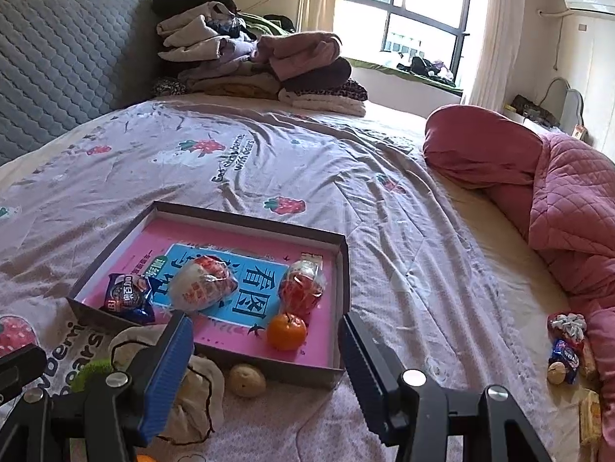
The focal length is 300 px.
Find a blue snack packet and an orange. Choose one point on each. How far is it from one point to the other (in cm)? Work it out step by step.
Blue snack packet: pixel (129, 293), depth ~ 30.3 cm
Orange: pixel (285, 333), depth ~ 28.2 cm
Difference in the image plane ~ 17.1 cm
Depth difference = 30.3 - 28.2 = 2.1 cm
Total distance = sqrt(difference in the image plane**2 + depth difference**2) = sqrt(17.1**2 + 2.1**2) = 17.2 cm
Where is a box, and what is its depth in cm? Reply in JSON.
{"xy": [168, 233], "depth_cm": 43.7}
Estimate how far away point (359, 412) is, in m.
0.240
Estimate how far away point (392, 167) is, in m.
0.710
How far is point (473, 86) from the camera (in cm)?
205.9
